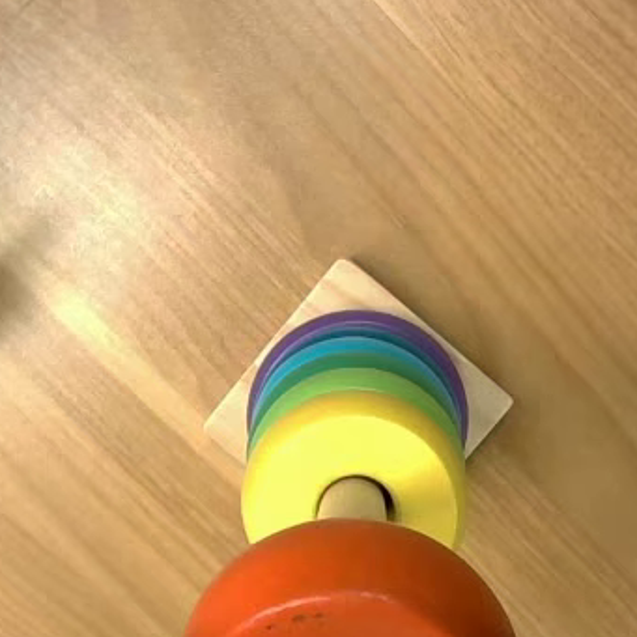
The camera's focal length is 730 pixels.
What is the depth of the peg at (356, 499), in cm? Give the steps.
Real size ≈ 1.4 cm
Opposite edges: (320, 498), (388, 500)
Size in pixels = √((388 - 320)² + (500 - 498)²) = 68 px
Distance from the camera = focal length × real size / size in pixels = 730 × 1.4 / 68 = 15.0 cm
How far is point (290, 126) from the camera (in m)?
0.268
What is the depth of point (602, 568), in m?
0.302
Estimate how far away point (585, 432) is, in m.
0.290
